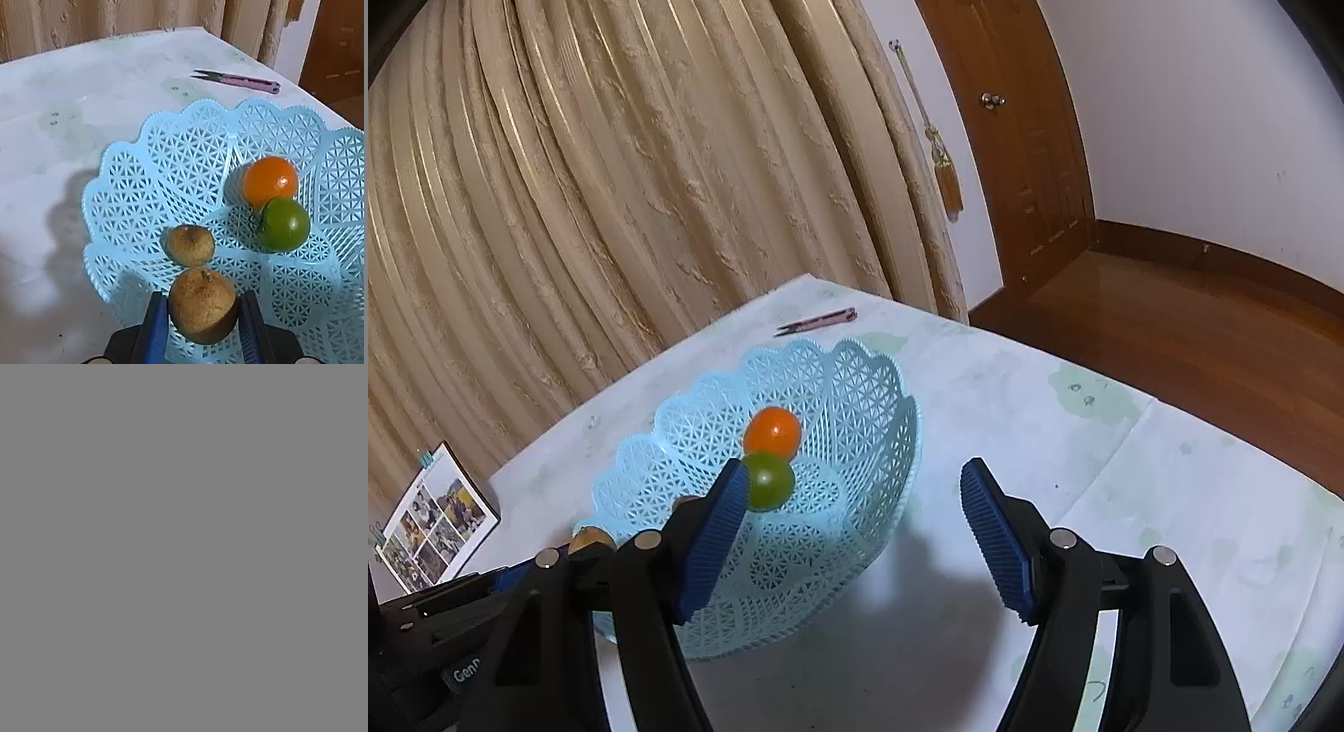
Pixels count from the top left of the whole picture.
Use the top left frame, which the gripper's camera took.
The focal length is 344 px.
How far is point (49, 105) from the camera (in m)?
0.317
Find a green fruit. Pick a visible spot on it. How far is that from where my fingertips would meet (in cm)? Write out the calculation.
Where the fingertips would meet: pixel (201, 302), depth ≈ 13.1 cm
Green fruit: pixel (284, 222), depth ≈ 20.1 cm
Forward = object depth − fingertip depth = 20.1 − 13.1 = 7.0 cm
Right of the fingertips ≈ 4.9 cm
Down from the fingertips ≈ -2.9 cm
Straight-line distance = √(forward² + right² + down²) = √(7.0² + 4.9² + (-2.9)²) = 9.0 cm
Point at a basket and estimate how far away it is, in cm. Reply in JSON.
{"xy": [351, 325], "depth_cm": 18.1}
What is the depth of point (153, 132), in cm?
22.1
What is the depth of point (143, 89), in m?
0.350
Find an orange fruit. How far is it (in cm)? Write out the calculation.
Position in the image: (269, 182)
Opposite edges: (241, 189), (296, 171)
Span in pixels = √((296 − 241)² + (189 − 171)²) = 58 px
Physical span ≈ 4.1 cm
Distance = focal length × physical span / span in pixels = 344 × 4.1 / 58 = 24.3 cm
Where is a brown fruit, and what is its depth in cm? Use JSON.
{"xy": [202, 314], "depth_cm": 11.9}
